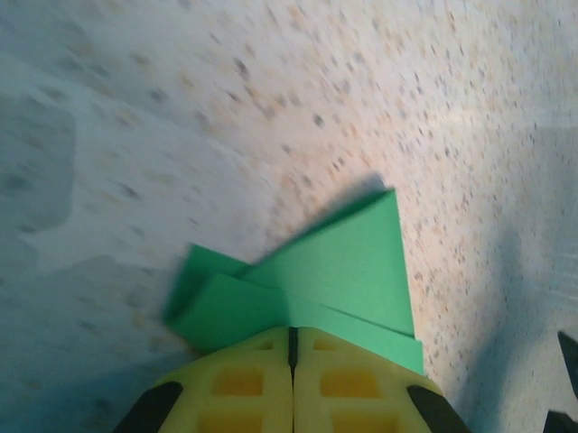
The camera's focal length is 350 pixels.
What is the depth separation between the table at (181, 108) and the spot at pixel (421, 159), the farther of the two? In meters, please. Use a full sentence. Depth-wise, the spot at pixel (421, 159) exceeds the table at (181, 108) by 0.060 m.
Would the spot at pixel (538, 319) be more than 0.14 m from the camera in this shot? yes
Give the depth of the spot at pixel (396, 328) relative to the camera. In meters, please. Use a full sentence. Measured from the camera, the spot at pixel (396, 328) is 0.129 m away.
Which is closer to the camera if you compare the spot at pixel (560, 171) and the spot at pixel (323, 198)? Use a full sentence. The spot at pixel (560, 171) and the spot at pixel (323, 198) differ in depth, and the closer of them is the spot at pixel (323, 198).
